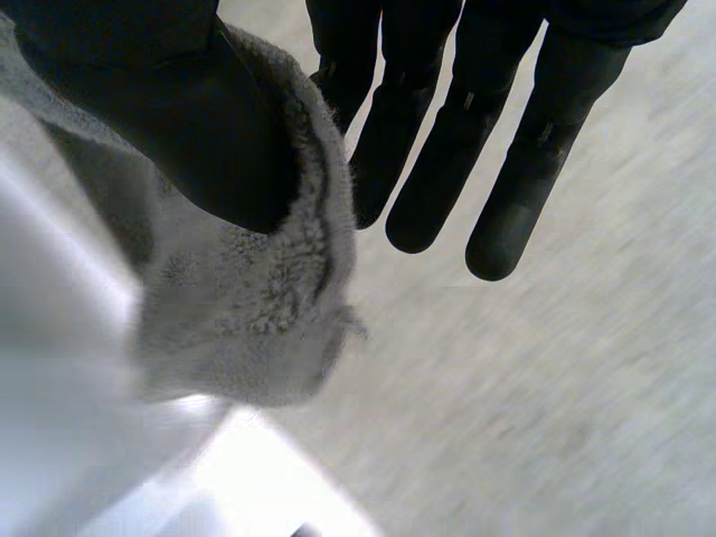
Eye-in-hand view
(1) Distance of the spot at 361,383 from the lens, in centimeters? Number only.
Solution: 53.2
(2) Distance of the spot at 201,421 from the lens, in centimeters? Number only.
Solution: 50.0
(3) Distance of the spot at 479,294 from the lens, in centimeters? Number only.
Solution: 52.0
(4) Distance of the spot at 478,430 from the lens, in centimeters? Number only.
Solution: 52.3
